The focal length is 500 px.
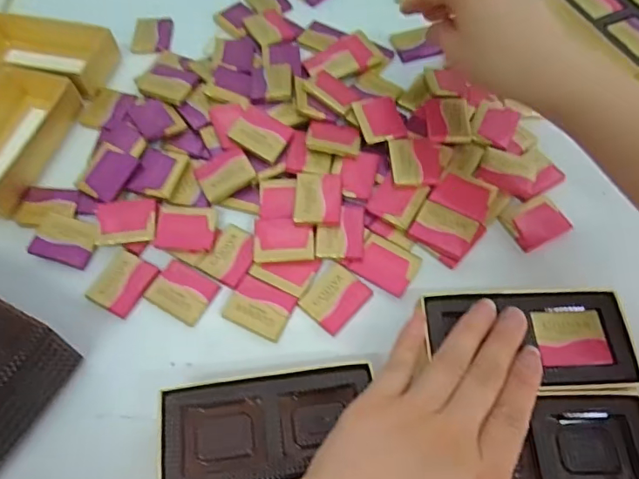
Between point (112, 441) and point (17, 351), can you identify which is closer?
point (17, 351)

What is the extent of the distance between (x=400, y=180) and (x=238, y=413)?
0.186 meters

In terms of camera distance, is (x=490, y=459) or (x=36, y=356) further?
(x=36, y=356)

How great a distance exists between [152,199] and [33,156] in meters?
0.101

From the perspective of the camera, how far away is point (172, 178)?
358 millimetres

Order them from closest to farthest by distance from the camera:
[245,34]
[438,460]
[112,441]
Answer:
[438,460] < [112,441] < [245,34]

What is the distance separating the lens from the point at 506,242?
0.340 meters

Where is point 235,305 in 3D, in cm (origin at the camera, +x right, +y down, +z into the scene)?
(-5.3, 4.2, 31.7)

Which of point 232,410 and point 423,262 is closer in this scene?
point 232,410

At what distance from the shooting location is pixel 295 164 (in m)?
0.356

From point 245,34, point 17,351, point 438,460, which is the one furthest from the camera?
point 245,34

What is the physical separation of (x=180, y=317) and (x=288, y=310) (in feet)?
0.225

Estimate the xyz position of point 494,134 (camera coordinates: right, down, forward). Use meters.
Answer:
(0.133, -0.080, 0.378)

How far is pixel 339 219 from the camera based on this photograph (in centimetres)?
33.9

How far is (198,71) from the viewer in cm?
40.9

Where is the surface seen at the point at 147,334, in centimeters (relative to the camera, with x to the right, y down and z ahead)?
(-10.8, 6.0, 31.3)

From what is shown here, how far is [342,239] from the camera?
33.2 cm

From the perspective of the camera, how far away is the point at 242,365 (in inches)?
12.04

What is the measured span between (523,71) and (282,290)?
196mm

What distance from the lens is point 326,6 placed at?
46.0 cm

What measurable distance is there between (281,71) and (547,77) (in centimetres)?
20.2

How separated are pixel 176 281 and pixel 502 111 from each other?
0.891 ft

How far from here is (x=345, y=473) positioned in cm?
21.4
